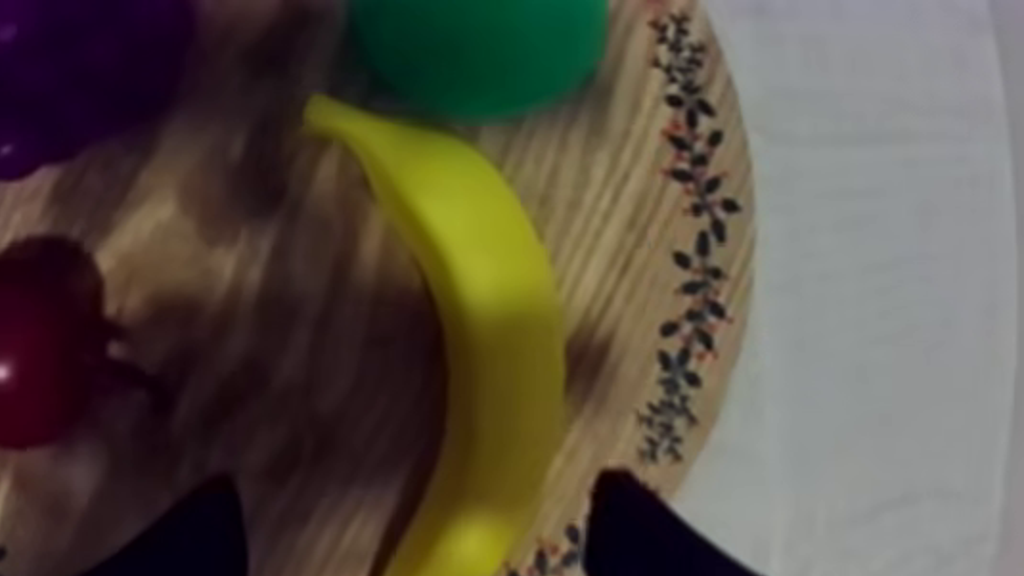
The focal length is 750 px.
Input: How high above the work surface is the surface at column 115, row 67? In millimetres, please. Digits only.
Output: 37
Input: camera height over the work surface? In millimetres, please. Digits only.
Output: 206
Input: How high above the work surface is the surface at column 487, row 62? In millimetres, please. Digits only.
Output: 42
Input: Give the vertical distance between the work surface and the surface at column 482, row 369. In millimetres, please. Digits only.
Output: 33
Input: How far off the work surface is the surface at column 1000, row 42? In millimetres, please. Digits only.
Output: 0
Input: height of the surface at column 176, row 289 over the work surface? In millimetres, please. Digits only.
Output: 0
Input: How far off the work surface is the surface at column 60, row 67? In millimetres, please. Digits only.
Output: 41
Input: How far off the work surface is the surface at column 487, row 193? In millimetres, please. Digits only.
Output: 30
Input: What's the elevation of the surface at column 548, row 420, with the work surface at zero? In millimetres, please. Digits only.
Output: 36
